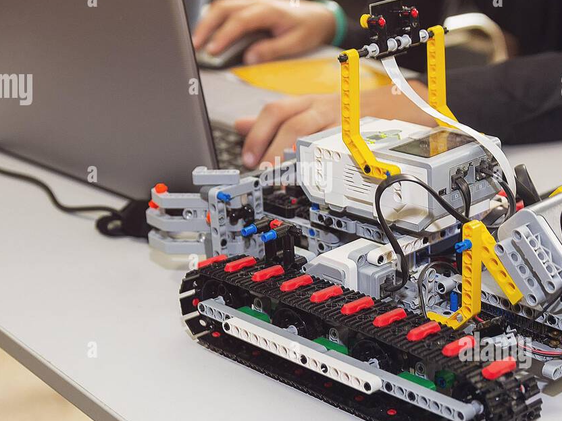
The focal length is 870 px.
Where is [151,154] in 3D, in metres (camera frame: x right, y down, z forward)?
(-0.14, -0.06, 0.95)

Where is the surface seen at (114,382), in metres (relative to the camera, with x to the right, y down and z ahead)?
(-0.14, 0.14, 0.71)

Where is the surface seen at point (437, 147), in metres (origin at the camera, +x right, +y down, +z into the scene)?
(0.13, -0.05, 0.71)

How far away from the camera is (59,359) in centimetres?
75

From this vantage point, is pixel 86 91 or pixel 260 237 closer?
pixel 260 237

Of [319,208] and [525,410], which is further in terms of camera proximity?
[319,208]

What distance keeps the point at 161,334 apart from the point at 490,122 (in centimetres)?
56

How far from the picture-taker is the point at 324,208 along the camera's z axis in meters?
0.78

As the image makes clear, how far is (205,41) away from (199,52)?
22 mm

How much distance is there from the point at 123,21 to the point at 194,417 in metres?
0.42

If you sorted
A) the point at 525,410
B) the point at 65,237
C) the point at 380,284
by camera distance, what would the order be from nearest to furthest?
the point at 525,410 → the point at 380,284 → the point at 65,237

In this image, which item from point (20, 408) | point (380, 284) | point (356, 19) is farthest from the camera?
point (356, 19)

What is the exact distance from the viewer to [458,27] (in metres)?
1.39

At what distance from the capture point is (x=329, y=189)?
0.75 meters

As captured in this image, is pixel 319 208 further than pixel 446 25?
No

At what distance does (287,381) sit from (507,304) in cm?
18

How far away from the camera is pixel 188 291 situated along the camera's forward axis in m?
0.78

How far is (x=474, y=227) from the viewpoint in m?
0.65

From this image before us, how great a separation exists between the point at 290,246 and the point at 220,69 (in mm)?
778

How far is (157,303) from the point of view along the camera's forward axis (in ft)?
2.74

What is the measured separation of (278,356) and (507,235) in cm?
20

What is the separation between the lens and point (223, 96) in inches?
53.2

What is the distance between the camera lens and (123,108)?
37.0 inches
